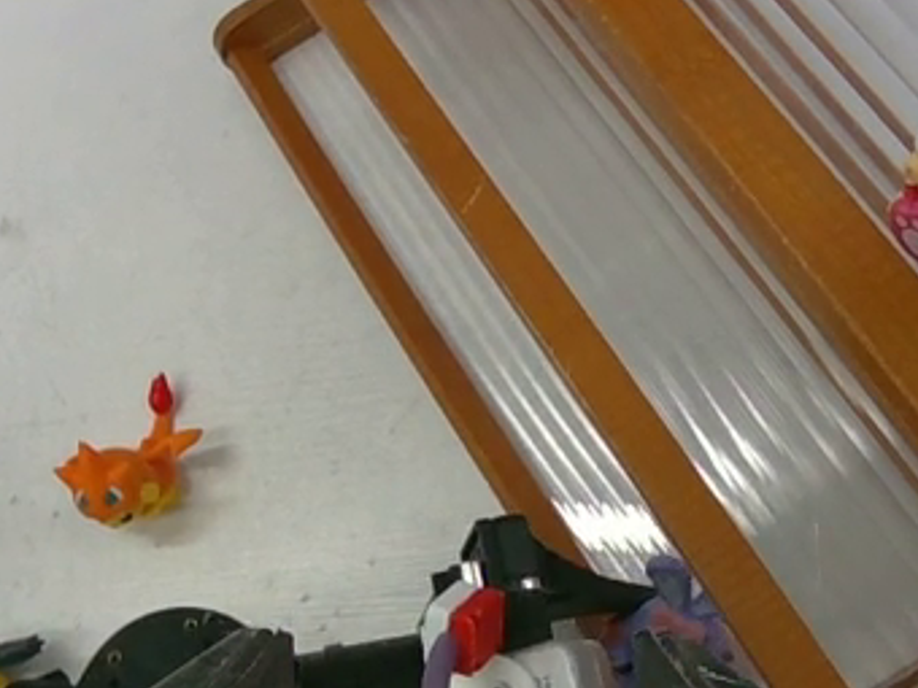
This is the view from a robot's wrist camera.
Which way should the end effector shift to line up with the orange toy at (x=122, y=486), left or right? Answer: Left
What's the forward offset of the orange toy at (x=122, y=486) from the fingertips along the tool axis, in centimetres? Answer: 22.6 centimetres
